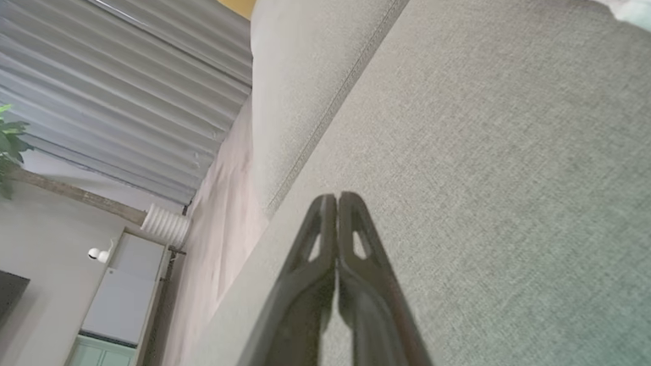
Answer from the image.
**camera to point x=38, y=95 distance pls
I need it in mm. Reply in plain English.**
Estimated at 3472 millimeters.

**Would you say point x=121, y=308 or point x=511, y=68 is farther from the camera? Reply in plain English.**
Farther: point x=121, y=308

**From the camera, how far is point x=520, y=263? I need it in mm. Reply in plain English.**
It's 160 millimeters away.

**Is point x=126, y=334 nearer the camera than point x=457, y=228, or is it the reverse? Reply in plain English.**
Point x=457, y=228, I think.

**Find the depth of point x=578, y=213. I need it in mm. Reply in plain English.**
It's about 148 millimeters away.

